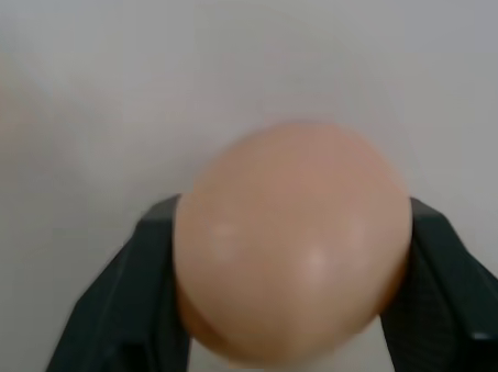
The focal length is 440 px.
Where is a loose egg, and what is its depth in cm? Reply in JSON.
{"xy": [292, 241], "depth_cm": 6.2}
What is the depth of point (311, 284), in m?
0.062
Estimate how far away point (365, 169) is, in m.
0.071
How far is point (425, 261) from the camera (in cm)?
6.6
